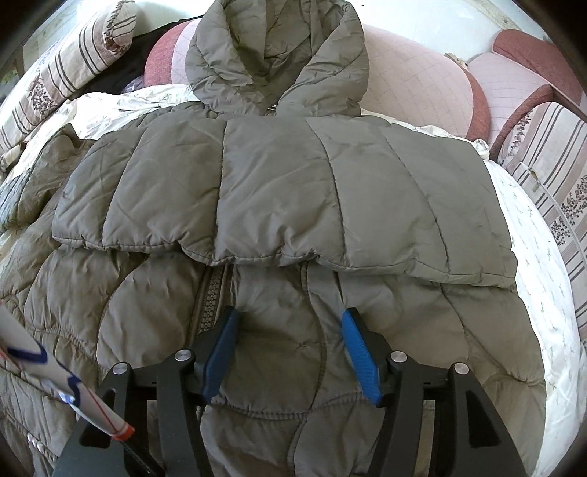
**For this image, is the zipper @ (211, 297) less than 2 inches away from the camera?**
Nope.

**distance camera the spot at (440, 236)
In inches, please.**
4.8 inches.

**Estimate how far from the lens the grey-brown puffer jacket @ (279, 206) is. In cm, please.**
11.8 centimeters.

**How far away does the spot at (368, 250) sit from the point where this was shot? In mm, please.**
112 millimeters.

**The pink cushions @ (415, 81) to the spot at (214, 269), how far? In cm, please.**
47.3 centimeters.

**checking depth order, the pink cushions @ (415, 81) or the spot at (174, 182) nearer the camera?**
The spot at (174, 182).

